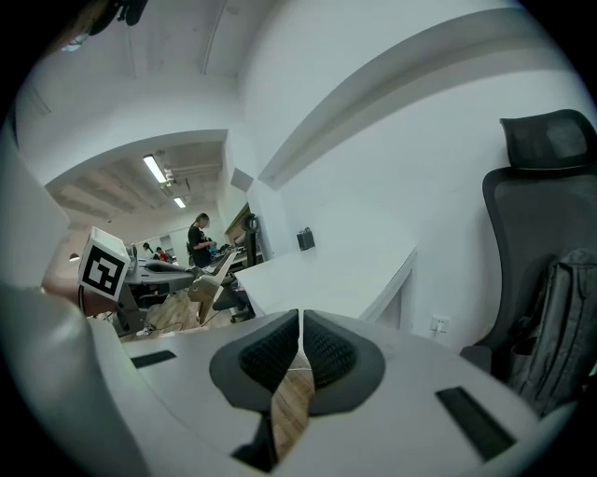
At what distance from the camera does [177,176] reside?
122.69 inches

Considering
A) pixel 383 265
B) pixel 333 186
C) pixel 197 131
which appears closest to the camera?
pixel 383 265

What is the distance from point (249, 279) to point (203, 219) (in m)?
2.23

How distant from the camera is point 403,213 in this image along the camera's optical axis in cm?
55.9

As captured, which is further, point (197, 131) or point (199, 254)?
point (199, 254)

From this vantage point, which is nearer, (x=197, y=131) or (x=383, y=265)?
(x=383, y=265)

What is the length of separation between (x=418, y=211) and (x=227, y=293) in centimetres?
176.4

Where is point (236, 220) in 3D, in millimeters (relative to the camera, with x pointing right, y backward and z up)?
(-1589, -3409, 509)

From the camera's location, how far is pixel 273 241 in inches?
56.86

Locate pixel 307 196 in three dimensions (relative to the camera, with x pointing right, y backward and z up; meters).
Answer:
(0.069, -1.089, 0.351)

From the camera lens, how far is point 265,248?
1603 millimetres

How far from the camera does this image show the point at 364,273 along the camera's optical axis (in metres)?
0.46

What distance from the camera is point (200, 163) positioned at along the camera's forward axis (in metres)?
3.14

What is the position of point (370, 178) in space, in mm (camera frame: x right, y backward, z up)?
(369, -642, 317)

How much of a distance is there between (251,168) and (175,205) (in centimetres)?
556.4

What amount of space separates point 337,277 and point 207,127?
1999 millimetres

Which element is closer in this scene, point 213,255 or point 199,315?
point 199,315

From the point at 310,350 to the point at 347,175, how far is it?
2.783 ft

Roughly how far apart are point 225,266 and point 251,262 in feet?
3.85

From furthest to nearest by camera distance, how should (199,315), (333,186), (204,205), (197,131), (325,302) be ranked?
(204,205), (197,131), (333,186), (325,302), (199,315)

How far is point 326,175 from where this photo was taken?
878 millimetres

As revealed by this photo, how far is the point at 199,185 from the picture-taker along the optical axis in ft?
14.66

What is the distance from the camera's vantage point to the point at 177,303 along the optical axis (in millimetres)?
2700
